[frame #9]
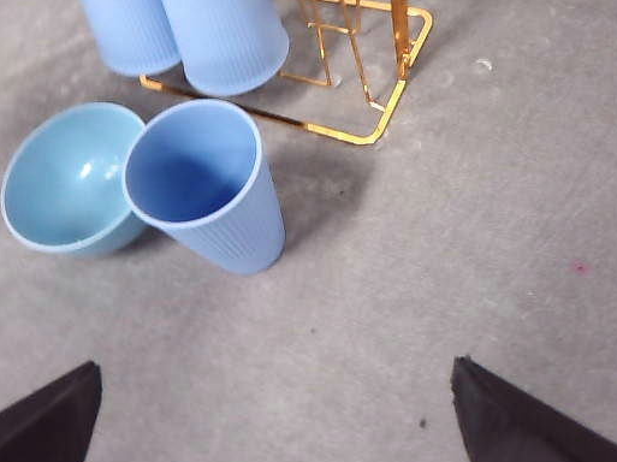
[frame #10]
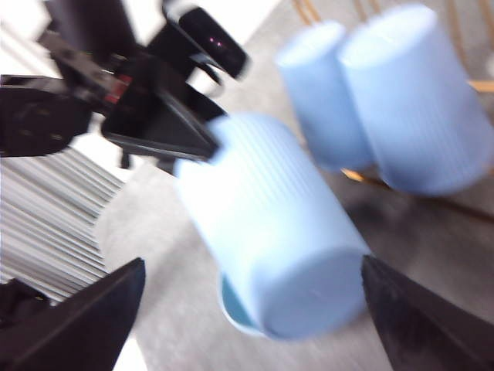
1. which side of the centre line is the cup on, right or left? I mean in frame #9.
left
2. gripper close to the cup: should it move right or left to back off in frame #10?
left
